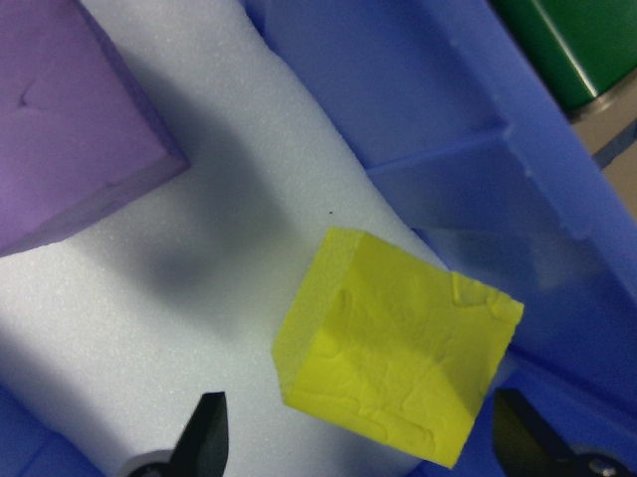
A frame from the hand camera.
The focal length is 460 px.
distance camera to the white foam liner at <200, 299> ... 19.3 cm
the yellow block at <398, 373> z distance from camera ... 14.5 cm
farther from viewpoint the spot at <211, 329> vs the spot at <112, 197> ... The spot at <211, 329>
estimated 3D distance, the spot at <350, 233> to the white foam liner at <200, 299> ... 7.6 cm
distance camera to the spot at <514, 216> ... 11.7 cm
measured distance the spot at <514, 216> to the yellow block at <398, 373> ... 6.1 cm
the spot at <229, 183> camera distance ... 19.2 cm
